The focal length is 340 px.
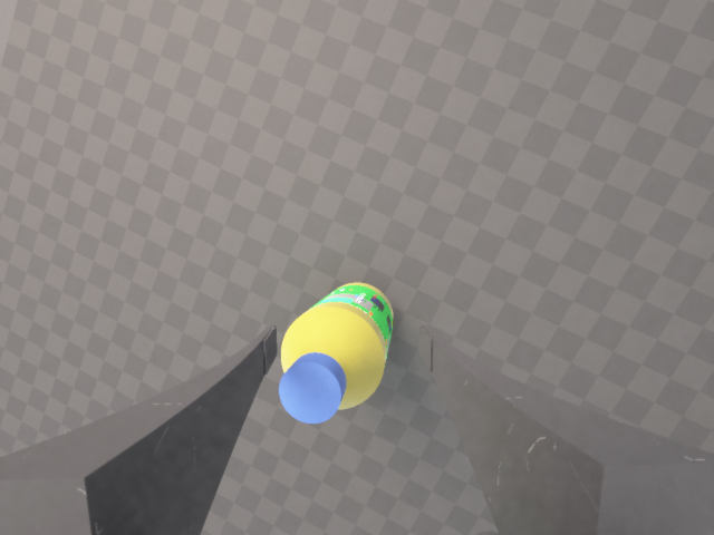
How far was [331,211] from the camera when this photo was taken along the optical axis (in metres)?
0.29

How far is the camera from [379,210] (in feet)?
0.95

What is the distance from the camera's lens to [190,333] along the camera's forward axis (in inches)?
12.95

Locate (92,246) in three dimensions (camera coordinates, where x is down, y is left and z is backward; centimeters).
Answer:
(-2.0, 26.0, -33.7)

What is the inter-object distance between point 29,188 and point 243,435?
324 millimetres

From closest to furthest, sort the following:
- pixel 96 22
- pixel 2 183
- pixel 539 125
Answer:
pixel 539 125 < pixel 96 22 < pixel 2 183

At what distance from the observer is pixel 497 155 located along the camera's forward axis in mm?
270

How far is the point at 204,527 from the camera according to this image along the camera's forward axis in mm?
348

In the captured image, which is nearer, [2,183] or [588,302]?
[588,302]

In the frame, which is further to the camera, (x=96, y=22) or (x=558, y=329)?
(x=96, y=22)

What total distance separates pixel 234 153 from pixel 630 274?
339 millimetres

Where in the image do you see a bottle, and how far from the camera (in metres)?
[336, 352], 0.176 metres

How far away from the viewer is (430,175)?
280mm

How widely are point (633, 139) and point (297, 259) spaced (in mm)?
277

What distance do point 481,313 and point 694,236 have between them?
0.16 metres

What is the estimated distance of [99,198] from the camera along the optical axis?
330 millimetres

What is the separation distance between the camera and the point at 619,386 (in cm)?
27.3

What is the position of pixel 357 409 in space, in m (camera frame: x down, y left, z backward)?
(0.129, -0.001, -0.310)
